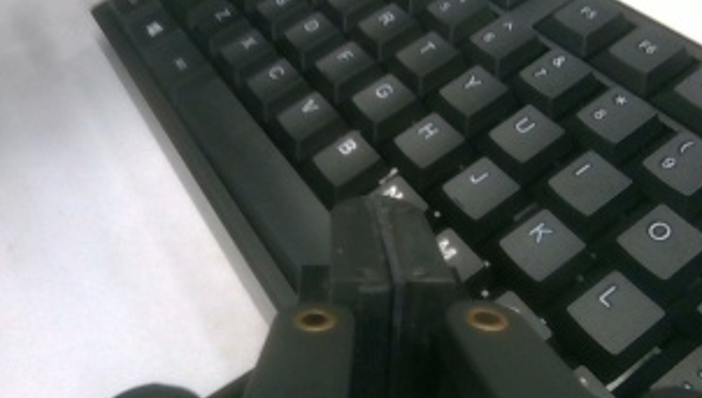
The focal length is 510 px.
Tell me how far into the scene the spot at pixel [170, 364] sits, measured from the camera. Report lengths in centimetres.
Looks like 12.9 centimetres.

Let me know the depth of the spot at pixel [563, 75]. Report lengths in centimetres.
It's 13.3 centimetres away.

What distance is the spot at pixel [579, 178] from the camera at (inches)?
I'd say 4.6 inches.

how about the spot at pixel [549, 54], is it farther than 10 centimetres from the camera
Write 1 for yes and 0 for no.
1

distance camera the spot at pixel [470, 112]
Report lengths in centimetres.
Approximately 13.2 centimetres.

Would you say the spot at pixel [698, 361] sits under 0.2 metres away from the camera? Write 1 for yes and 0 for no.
1

